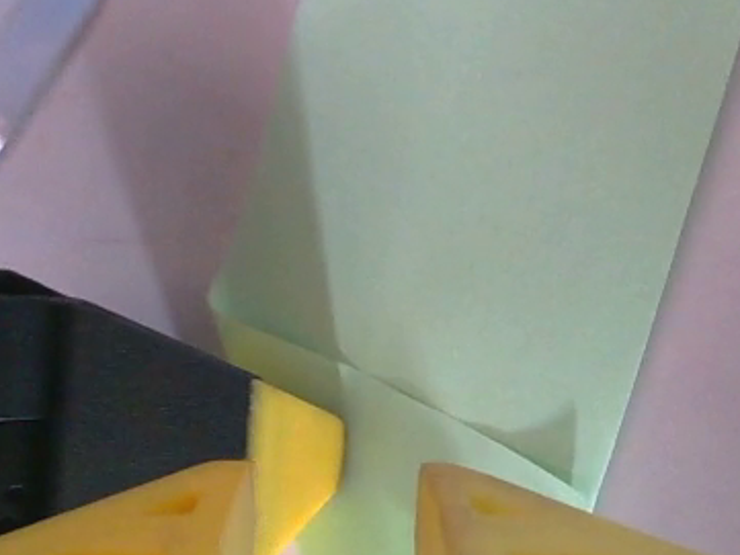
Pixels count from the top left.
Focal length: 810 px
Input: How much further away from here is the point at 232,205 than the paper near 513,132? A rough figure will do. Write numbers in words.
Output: three centimetres
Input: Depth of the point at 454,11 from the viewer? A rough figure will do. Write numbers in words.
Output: seventeen centimetres
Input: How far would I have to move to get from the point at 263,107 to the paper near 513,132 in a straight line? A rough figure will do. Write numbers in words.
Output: six centimetres
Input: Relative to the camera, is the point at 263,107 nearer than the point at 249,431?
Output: no
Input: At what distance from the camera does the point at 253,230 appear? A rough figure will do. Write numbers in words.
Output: nineteen centimetres
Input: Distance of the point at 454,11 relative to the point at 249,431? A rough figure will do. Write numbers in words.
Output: ten centimetres
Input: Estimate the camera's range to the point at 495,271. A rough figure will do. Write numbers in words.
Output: sixteen centimetres
